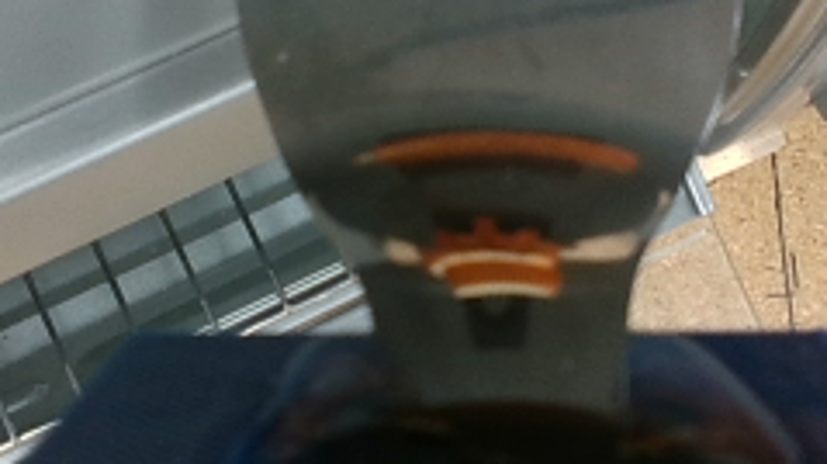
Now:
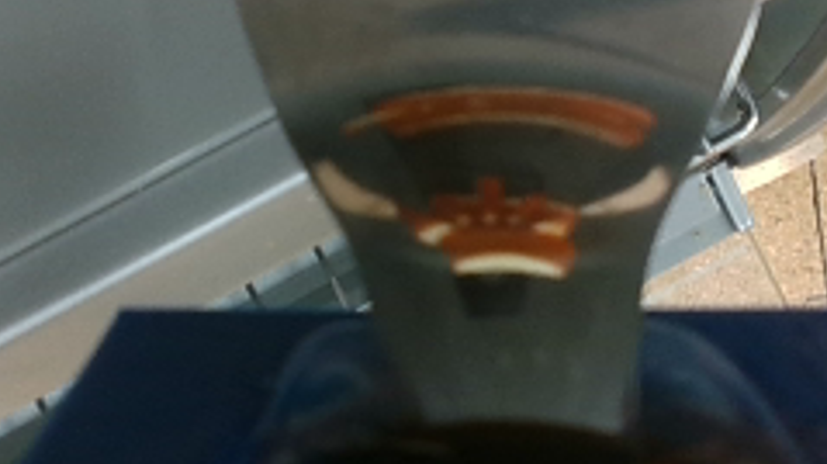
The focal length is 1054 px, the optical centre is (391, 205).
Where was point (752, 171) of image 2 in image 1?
[716, 159]
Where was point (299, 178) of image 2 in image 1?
hidden
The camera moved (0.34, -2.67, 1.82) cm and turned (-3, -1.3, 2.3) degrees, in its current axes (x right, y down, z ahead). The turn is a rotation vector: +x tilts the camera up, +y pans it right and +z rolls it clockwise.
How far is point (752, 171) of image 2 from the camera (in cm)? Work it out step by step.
Same point in image 1: (716, 159)
Lens distortion: small
Without the rotation = (716, 159) rotated by (3, 1.3, -2.3) degrees = (740, 89)
Shift in y = 89 - 171 = -82 px
Pixels from centre = 89 - 205 = -116 px
Depth = (focal length * move down - pixels from centre * move ahead) / shift = (1054 * (-2.67) - (-116) * 1.82) / (-82) = (-2814.18 - (-211.12)) / (-82) = -2603.06 / (-82) = 31.7 cm
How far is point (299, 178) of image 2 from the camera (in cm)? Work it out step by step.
Same point in image 1: hidden, so can't triangulate
Depth ≈ 14.0 cm
